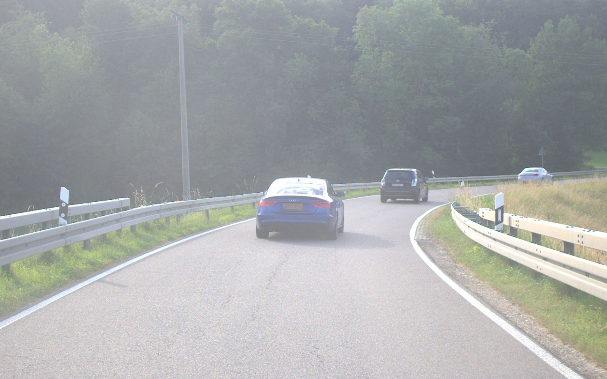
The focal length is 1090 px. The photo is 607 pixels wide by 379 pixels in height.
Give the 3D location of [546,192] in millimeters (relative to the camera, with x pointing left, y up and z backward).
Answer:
(-12834, -142, -57756)

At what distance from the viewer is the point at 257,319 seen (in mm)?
12011

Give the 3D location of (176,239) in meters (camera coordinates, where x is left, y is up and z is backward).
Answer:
(2.67, -1.05, -23.10)

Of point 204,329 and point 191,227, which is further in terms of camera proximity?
point 191,227

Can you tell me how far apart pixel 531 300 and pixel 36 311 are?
5981mm

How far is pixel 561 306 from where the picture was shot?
12.6 metres

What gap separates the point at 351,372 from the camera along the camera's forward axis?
9055 millimetres

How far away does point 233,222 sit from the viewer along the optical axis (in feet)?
100.0

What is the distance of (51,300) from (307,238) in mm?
12224

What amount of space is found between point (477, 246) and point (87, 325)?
11.9 meters

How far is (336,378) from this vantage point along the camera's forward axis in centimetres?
870

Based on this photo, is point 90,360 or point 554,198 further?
point 554,198

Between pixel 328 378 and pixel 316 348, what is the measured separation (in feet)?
4.99

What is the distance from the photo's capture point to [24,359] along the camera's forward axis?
9.53m

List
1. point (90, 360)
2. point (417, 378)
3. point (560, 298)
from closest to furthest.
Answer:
point (417, 378) → point (90, 360) → point (560, 298)

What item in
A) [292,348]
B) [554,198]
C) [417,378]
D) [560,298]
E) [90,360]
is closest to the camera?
[417,378]

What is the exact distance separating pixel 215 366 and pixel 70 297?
17.0 feet

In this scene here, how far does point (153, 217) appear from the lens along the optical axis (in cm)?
2247

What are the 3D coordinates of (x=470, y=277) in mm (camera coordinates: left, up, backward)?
(-2627, -1381, -17219)

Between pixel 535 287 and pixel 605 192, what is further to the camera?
pixel 605 192

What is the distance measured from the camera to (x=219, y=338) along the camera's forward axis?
10.7 meters

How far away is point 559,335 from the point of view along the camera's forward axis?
10769mm

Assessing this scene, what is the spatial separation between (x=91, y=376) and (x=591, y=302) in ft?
15.8
